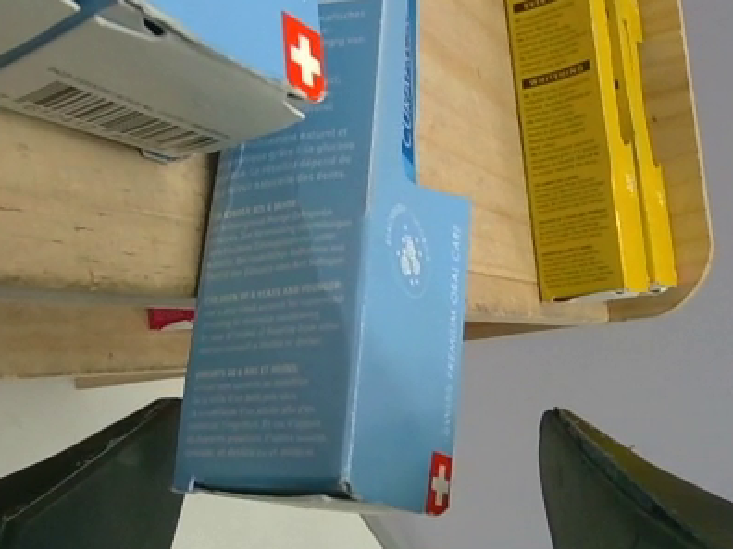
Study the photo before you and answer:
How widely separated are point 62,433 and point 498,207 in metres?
0.451

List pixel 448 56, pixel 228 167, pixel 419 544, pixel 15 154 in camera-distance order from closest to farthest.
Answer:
pixel 15 154 < pixel 228 167 < pixel 448 56 < pixel 419 544

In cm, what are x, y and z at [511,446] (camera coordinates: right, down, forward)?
(15.8, 18.7, 77.5)

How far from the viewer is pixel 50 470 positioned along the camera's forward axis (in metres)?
0.102

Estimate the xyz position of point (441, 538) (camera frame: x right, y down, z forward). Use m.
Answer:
(0.100, 0.351, 0.937)

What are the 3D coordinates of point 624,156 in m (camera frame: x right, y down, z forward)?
(0.098, -0.045, 0.277)

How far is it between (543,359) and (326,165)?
602 mm

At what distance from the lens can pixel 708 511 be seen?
8.6 centimetres

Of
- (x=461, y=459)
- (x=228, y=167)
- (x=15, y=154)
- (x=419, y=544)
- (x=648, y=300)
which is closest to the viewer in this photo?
(x=15, y=154)

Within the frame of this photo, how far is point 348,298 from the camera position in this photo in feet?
0.354

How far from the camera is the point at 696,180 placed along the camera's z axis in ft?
1.161

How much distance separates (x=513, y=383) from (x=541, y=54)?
48.4 cm

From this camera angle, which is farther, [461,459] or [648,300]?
[461,459]

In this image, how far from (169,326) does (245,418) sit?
0.288m

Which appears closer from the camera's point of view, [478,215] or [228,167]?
[228,167]

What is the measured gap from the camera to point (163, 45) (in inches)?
3.29

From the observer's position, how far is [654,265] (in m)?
0.291

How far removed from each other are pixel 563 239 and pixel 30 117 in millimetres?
209

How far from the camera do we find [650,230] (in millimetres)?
302

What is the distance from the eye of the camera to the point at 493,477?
82.2 cm

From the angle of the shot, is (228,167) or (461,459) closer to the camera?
(228,167)

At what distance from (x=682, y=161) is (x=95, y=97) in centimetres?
32.6

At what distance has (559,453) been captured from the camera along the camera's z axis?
0.429ft
